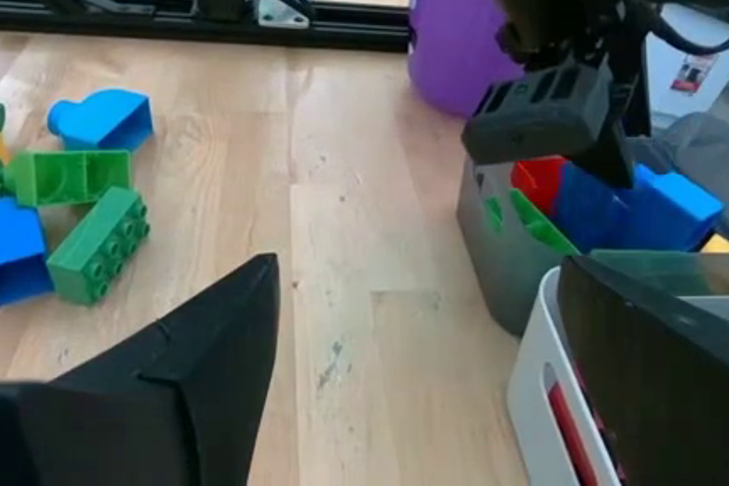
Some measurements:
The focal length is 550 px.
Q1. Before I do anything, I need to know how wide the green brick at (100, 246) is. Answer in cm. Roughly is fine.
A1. Approximately 3cm

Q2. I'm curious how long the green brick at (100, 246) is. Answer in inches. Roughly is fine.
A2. Approximately 3in

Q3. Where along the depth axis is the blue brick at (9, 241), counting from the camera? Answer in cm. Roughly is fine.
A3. Approximately 28cm

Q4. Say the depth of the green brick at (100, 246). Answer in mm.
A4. Approximately 294mm

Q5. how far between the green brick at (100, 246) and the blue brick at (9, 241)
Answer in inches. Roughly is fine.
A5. Approximately 2in

